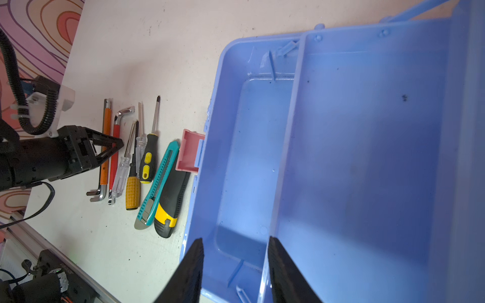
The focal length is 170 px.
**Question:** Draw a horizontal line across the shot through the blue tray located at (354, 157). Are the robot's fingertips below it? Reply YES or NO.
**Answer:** YES

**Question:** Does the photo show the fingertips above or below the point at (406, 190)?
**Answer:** Below

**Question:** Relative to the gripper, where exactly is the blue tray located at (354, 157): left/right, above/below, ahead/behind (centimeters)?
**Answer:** Right: 10.3 centimeters, up: 1.9 centimeters, forward: 6.1 centimeters

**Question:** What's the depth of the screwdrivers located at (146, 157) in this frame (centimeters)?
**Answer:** Approximately 30.0 centimeters

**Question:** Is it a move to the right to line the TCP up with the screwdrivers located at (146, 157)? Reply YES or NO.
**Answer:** NO

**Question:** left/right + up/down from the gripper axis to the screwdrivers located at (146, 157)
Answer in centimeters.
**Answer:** Left: 14.8 centimeters, down: 5.7 centimeters

